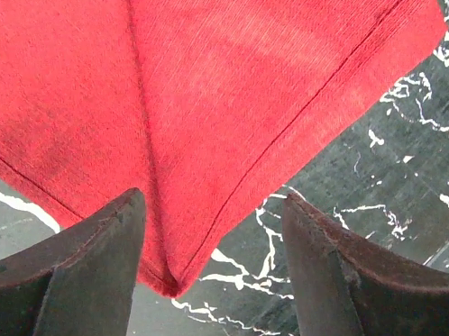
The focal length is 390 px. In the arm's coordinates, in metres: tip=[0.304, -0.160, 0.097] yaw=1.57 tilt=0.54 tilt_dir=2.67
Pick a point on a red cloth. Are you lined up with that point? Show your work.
Red cloth: at (156, 60)
Going straight down, the gripper lands at: (177, 132)
Gap right in the image ≈ -0.010 m
Gap up in the image ≈ 0.039 m
Image right, in the arm's axes = (cos(yaw), sin(yaw)) = (cos(1.57), sin(1.57)) = (0.001, 1.000)
Image up, in the arm's axes = (-sin(yaw), cos(yaw)) = (-1.000, 0.001)
Move = gap right * image right + gap up * image up = -0.010 * (0.001, 1.000) + 0.039 * (-1.000, 0.001) = (-0.039, -0.010) m
New position = tip + move = (0.304, -0.160) + (-0.039, -0.010) = (0.265, -0.170) m
Distance to move = sqrt((-0.039)^2 + (-0.010)^2) = 0.040 m
Lined up (within 0.02 m)? 0.040 >= 0.02, so no
